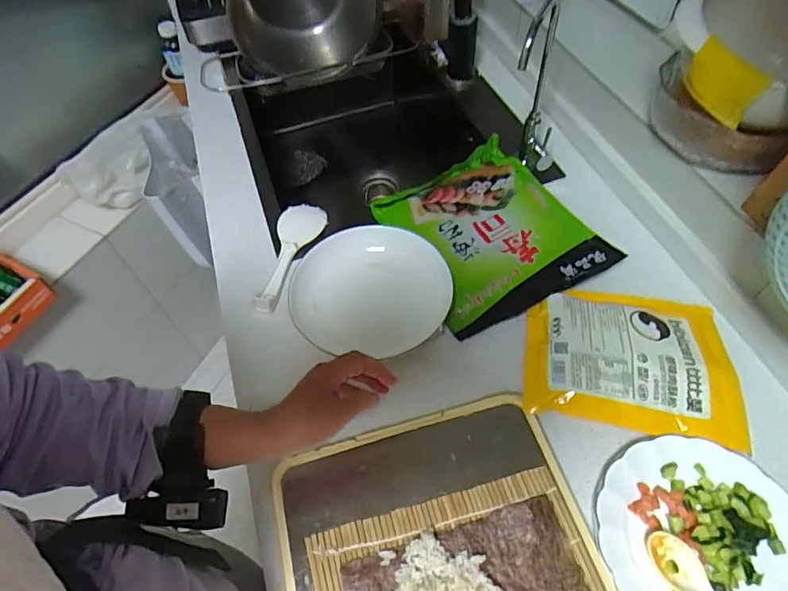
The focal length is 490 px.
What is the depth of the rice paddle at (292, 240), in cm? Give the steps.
Opposite edges: (317, 207), (255, 308)
True size ≈ 16.4 cm
Size in pixels = sqrt((317 - 255)^2 + (308 - 207)^2) = 119 px
Distance from the camera = focal length * true size / size in pixels = 490 * 16.4 / 119 = 67.5 cm
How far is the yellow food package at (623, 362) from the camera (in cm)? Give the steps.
Opposite edges: (525, 341), (740, 383)
True size ≈ 24.9 cm
Size in pixels = sqrt((740 - 525)^2 + (383 - 341)^2) = 219 px
Distance from the camera = focal length * true size / size in pixels = 490 * 24.9 / 219 = 55.7 cm
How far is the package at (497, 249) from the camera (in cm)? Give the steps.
Opposite edges: (451, 332), (612, 245)
True size ≈ 25.5 cm
Size in pixels = sqrt((612 - 451)^2 + (332 - 245)^2) = 183 px
Distance from the camera = focal length * true size / size in pixels = 490 * 25.5 / 183 = 68.3 cm
